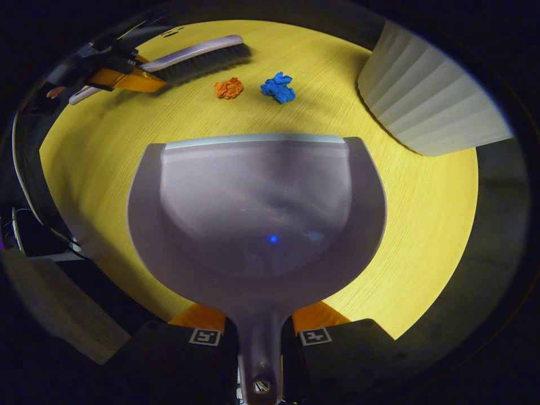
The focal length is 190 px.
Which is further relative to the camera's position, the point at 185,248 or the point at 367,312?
the point at 367,312

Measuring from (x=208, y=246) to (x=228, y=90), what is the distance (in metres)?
0.209

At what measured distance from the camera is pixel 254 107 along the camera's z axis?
199 millimetres

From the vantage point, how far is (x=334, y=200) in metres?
0.154

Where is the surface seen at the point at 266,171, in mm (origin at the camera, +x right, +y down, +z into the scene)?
(-3, -31, 158)

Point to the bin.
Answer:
(431, 107)

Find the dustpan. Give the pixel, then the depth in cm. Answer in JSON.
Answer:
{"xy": [257, 219], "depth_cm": 15.4}

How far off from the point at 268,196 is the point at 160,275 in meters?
0.112

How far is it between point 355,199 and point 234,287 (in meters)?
0.127

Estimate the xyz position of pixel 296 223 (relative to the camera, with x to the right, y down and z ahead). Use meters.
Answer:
(0.023, 0.021, 0.153)

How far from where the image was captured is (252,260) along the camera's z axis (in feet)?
0.470

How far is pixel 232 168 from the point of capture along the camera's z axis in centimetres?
15.7

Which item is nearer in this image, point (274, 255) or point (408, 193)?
point (274, 255)

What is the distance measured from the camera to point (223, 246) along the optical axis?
145mm

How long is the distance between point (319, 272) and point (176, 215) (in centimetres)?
13.2

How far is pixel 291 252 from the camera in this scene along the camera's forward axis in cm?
14.6

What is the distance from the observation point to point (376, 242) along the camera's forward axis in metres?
0.102

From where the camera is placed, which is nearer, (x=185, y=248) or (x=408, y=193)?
(x=185, y=248)

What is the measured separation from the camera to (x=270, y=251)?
5.78 inches
